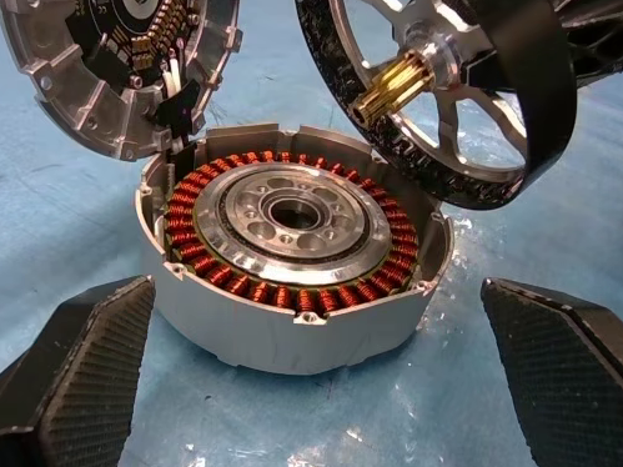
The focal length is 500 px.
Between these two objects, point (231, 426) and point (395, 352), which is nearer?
point (231, 426)

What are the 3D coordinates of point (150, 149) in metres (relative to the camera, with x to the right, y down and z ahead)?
(-0.048, -0.025, 0.143)

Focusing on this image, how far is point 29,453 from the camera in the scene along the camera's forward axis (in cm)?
5.5

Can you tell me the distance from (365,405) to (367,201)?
6.3 cm

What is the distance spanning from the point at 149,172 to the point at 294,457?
9.0 cm

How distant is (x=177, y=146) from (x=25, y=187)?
2.56 inches

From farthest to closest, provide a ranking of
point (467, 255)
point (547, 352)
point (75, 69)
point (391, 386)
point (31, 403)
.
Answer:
point (467, 255) > point (391, 386) > point (75, 69) > point (547, 352) > point (31, 403)

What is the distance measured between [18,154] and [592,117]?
34.1cm

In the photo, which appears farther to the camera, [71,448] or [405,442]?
[405,442]

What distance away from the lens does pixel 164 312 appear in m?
0.131

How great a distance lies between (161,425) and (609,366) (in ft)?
0.311

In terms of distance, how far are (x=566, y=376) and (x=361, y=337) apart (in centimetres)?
5.4

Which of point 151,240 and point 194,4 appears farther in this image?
point 194,4

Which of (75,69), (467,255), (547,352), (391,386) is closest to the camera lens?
(547,352)

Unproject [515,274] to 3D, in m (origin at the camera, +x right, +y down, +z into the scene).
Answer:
(0.077, 0.016, 0.193)

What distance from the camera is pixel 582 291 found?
0.193 m

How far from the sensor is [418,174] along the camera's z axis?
0.149m

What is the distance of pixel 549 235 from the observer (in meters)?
0.219

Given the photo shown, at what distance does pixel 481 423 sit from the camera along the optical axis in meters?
0.137

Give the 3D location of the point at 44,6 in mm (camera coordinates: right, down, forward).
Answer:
(-57, -48, 101)

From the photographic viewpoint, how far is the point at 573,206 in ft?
0.795

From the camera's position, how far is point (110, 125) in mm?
129

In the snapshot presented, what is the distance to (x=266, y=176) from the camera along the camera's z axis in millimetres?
162
